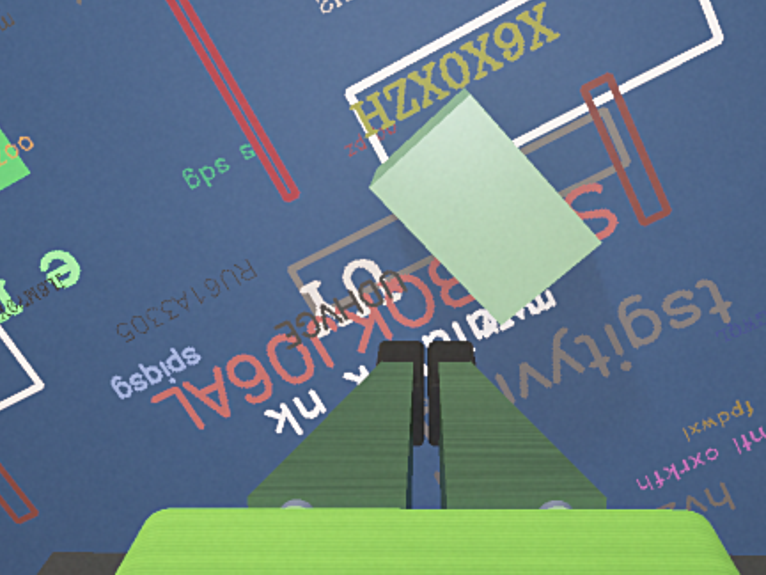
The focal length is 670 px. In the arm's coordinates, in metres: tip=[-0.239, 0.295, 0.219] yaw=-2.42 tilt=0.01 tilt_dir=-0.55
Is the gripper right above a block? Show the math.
Block: pixel (483, 208)
Spot straight below the gripper: (426, 223)
Gap right in the picture ≈ 0.022 m
Gap up in the picture ≈ 0.017 m
Picture right, in the arm's axes = (cos(yaw), sin(yaw)) = (cos(-2.42), sin(-2.42)) = (-0.751, -0.661)
Picture up, in the arm's axes = (-sin(yaw), cos(yaw)) = (0.661, -0.751)
Move = gap right * picture right + gap up * picture up = 0.022 * (-0.751, -0.661) + 0.017 * (0.661, -0.751) = (-0.005, -0.027) m
Target = tip + move = (-0.239, 0.295) + (-0.005, -0.027) = (-0.244, 0.268) m
Distance to move = sqrt((-0.005)^2 + (-0.027)^2) = 0.027 m
Lined up (within 0.02 m)? 0.027 >= 0.02, so no
